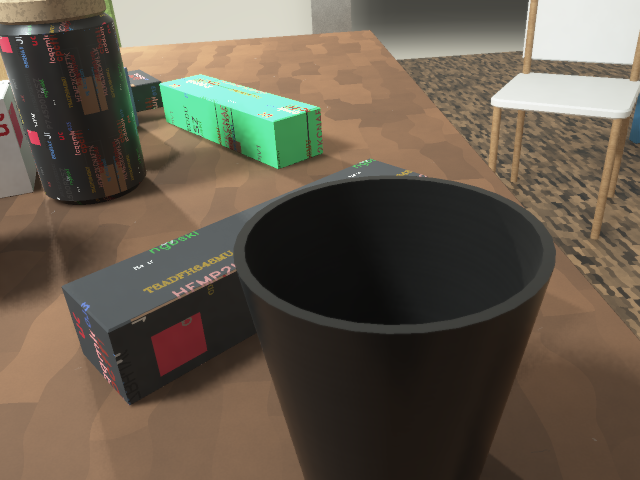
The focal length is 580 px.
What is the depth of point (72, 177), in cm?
39.1
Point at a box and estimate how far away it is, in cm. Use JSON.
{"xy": [244, 119], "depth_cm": 45.6}
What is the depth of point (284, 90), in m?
0.655
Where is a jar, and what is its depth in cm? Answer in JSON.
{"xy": [72, 98], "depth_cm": 36.7}
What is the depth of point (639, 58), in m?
2.035
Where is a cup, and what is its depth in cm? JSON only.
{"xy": [393, 277], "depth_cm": 20.4}
